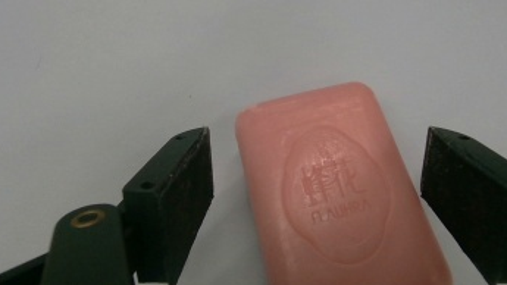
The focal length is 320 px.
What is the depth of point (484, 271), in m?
0.074
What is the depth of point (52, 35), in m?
0.165
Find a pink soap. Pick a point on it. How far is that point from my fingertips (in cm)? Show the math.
Where the fingertips would meet: pixel (310, 150), depth ≈ 11.4 cm
Pink soap: pixel (351, 253), depth ≈ 9.1 cm
Forward = object depth - fingertip depth = 9.1 - 11.4 = -2.3 cm
Right of the fingertips ≈ 1.0 cm
Down from the fingertips ≈ 2.8 cm
Distance = sqrt(forward^2 + right^2 + down^2) = sqrt((-2.3)^2 + 1.0^2 + 2.8^2) = 3.8 cm
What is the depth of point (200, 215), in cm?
8.7
